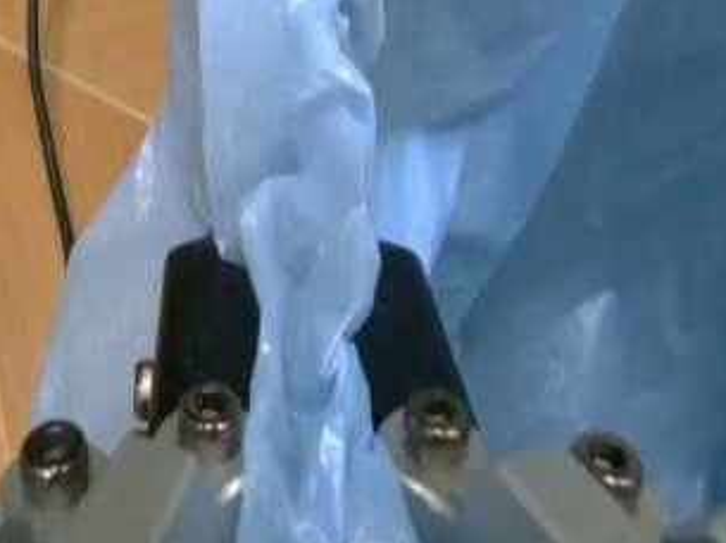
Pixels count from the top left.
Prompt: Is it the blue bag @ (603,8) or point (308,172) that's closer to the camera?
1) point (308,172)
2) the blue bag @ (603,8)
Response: 1

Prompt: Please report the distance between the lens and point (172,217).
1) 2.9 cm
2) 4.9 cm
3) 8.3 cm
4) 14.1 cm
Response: 4

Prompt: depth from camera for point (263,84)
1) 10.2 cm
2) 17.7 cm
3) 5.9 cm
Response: 1

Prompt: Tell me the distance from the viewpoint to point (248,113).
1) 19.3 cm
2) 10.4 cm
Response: 2

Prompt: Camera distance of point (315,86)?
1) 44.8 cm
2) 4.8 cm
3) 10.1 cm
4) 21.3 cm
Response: 3

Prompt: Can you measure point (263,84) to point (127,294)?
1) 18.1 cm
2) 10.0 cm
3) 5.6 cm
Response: 3

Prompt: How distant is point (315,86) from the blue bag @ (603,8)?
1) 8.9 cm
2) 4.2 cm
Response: 1

